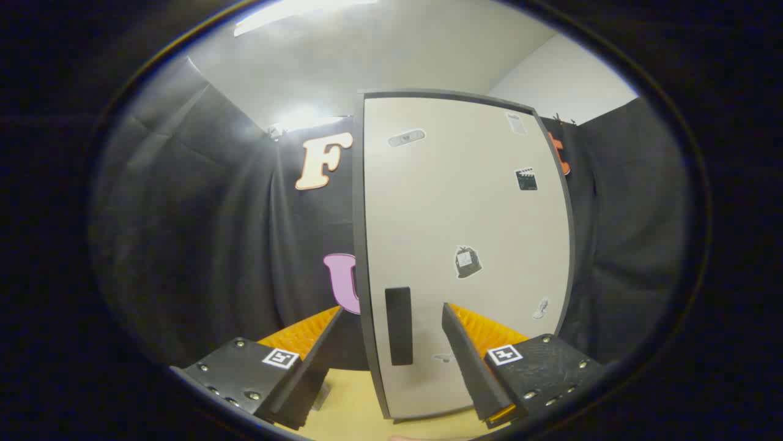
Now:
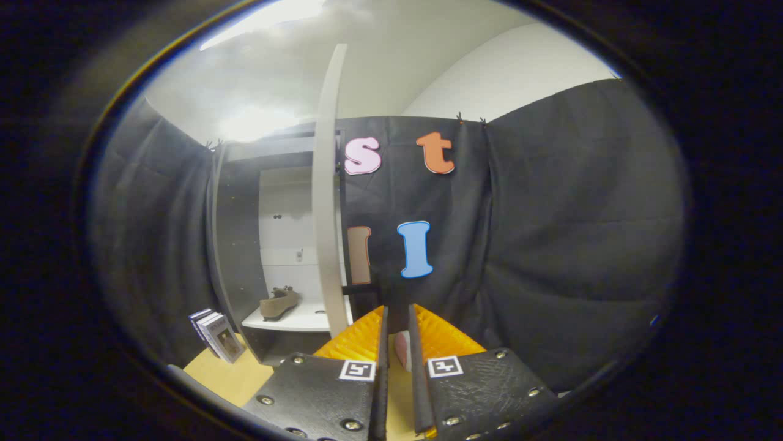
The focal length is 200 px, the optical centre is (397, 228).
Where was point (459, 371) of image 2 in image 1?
on the gripper
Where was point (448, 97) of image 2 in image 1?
[530, 97]
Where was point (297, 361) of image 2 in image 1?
on the gripper
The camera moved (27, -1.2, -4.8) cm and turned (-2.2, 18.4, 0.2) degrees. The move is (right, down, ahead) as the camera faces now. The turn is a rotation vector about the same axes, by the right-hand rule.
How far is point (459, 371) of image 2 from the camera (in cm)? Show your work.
In image 1: it moves with the camera, so can't triangulate
Depth ~ 5.8 cm
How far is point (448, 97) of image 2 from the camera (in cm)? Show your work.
In image 1: (530, 97)
Lens distortion: too large to triangulate
Depth ~ 120.5 cm
